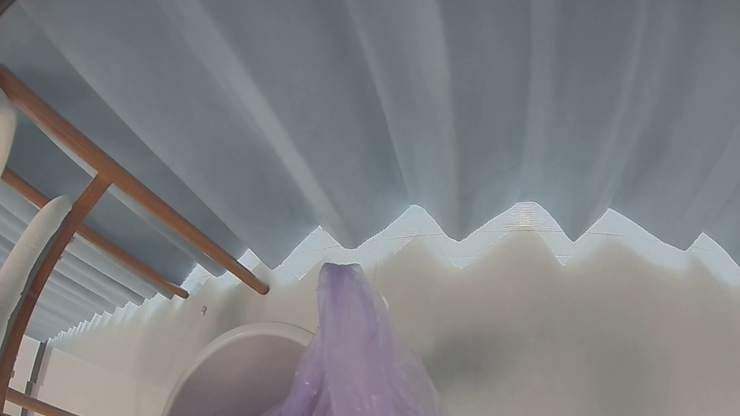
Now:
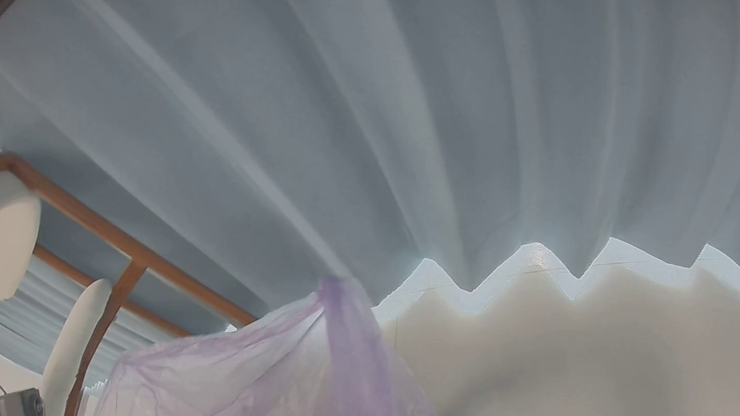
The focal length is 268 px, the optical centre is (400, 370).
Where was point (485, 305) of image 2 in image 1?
[473, 258]
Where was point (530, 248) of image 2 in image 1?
[525, 206]
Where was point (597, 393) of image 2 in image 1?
[582, 359]
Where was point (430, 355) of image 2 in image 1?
[410, 303]
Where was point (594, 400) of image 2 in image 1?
[579, 365]
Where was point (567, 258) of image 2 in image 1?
[563, 221]
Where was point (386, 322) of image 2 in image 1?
[365, 267]
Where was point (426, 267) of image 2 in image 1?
[415, 213]
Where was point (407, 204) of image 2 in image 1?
[403, 138]
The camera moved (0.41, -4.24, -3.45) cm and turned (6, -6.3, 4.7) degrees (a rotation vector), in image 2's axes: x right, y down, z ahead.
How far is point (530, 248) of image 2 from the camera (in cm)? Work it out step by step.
Match in image 1: (525, 206)
Lens distortion: too large to triangulate
Estimated depth ≈ 50.2 cm
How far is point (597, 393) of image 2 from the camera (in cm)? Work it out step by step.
Match in image 1: (582, 359)
Lens distortion: too large to triangulate
Estimated depth ≈ 36.4 cm
